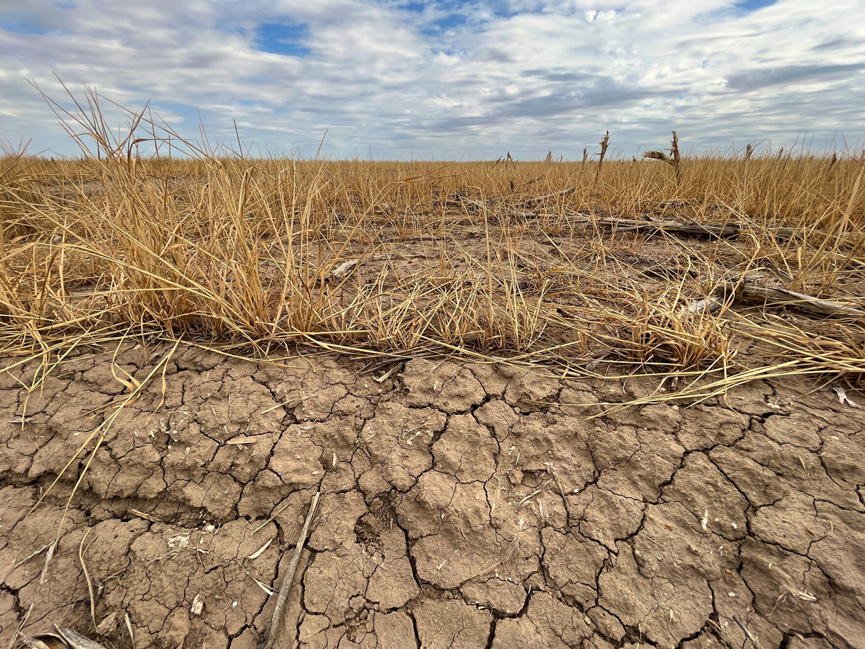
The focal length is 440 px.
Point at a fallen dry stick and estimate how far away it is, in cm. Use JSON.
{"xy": [675, 226], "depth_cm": 118.7}
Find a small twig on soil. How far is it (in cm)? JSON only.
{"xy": [88, 577], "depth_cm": 51.3}
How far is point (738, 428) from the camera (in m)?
0.57
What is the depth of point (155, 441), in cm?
60.9
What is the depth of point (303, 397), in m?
0.65
